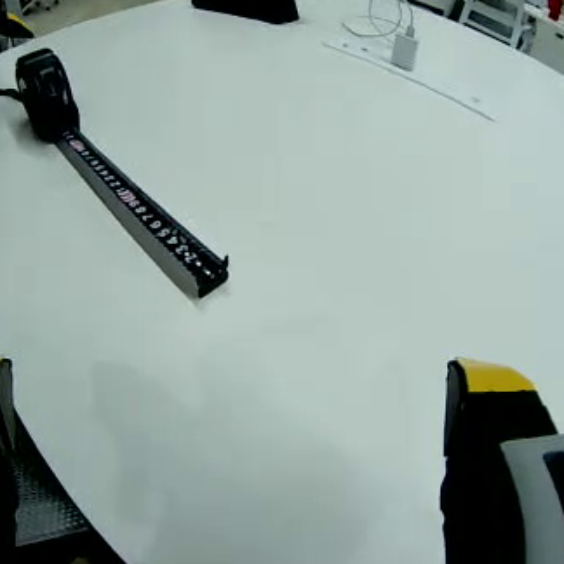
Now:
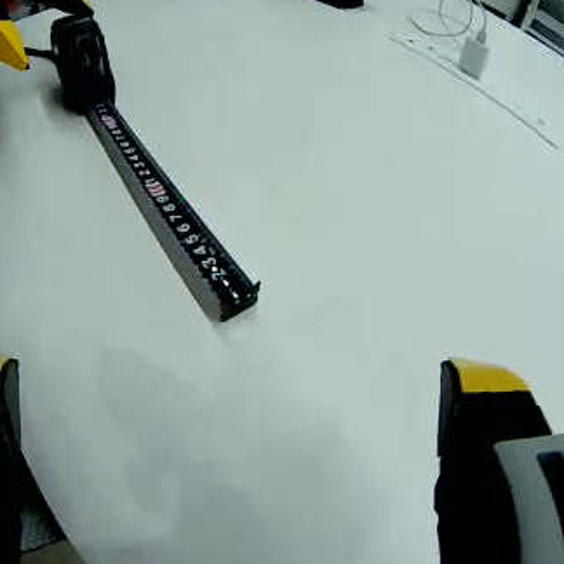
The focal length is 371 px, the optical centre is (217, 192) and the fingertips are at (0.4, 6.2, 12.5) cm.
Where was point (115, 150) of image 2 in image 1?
[86, 169]
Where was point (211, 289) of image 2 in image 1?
[187, 271]
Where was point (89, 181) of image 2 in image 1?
[65, 200]
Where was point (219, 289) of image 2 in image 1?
[194, 269]
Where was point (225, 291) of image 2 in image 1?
[199, 270]
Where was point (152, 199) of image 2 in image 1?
[125, 204]
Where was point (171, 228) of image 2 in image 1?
[145, 226]
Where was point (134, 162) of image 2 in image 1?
[105, 176]
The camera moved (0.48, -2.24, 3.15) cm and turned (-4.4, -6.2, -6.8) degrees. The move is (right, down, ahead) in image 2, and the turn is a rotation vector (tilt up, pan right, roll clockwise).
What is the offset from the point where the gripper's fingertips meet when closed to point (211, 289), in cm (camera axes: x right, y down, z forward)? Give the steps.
Match in image 1: (187, 271)
Lens distortion: small
Without the rotation = (187, 271) rotated by (4.4, 6.2, 6.8) degrees = (220, 240)
Parallax in y = 240 − 289 = -49 px
Pixels from centre = 240 − 192 = 48 px
Depth = (focal length × move down − pixels from centre × move ahead) / parallax = (371 × (-2.24) − 48 × 3.15) / (-49) = (-831.04 − 151.2) / (-49) = -982.24 / (-49) = 20.0 cm
Right of the camera ≈ -0.4 cm
Down from the camera ≈ 5.4 cm
Offset = (right, down, depth) − fingertips = (-0.4, 5.4, 20.0) − (0.4, 6.2, 12.5) = (-0.8, -0.8, 7.5) cm
Between the fingers? no
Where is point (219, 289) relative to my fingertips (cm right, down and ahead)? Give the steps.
Match in image 1: (194, 269)
Lens distortion: small
Without the rotation = (194, 269) rotated by (4.4, 6.2, 6.8) degrees = (227, 239)
Parallax in y = 239 − 289 = -50 px
Pixels from centre = 239 − 192 = 47 px
Depth = (focal length × move down − pixels from centre × move ahead) / parallax = (371 × (-2.24) − 47 × 3.15) / (-50) = (-831.04 − 148.05) / (-50) = -979.09 / (-50) = 19.6 cm
Right of the camera ≈ 0.1 cm
Down from the camera ≈ 5.3 cm
Offset = (right, down, depth) − fingertips = (0.1, 5.3, 19.6) − (0.4, 6.2, 12.5) = (-0.3, -0.9, 7.1) cm
Between the fingers? no
